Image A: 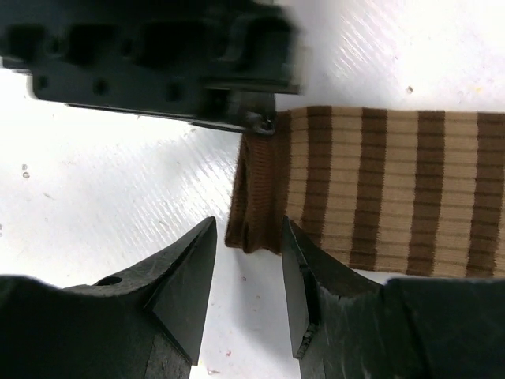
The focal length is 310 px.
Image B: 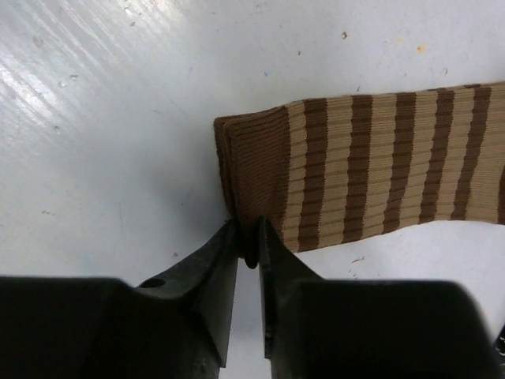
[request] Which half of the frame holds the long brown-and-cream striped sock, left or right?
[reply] right
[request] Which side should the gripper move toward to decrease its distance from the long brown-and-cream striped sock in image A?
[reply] right
